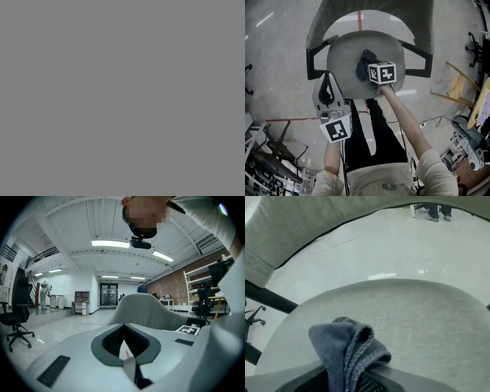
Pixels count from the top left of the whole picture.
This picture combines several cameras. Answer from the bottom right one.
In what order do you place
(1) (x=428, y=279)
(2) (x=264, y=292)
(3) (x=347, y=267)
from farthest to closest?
1. (3) (x=347, y=267)
2. (1) (x=428, y=279)
3. (2) (x=264, y=292)

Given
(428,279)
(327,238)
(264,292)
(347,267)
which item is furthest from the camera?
(327,238)

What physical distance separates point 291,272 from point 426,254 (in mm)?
2120

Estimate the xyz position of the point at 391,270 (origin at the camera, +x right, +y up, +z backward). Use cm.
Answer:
(21.2, 20.5, -92.7)

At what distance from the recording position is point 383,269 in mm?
967

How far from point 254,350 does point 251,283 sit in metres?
0.158

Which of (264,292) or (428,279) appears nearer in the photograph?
(264,292)

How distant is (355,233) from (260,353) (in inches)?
84.48

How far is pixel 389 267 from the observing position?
962 mm

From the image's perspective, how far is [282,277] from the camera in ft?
5.443

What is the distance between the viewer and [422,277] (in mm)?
799

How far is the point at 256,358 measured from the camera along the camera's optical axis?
0.380 ft

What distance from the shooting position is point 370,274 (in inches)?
38.17

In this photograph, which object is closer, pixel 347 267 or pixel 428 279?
pixel 428 279

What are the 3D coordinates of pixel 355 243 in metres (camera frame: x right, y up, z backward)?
(-0.154, 0.783, -1.535)

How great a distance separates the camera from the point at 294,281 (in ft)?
4.455

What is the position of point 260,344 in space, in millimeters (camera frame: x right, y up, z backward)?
(-1211, -557, -685)

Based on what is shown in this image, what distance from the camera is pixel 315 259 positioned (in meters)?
1.644

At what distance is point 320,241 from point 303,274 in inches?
55.82

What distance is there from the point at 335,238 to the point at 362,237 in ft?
2.505

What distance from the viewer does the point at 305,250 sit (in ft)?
7.302

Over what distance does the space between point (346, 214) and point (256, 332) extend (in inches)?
67.08
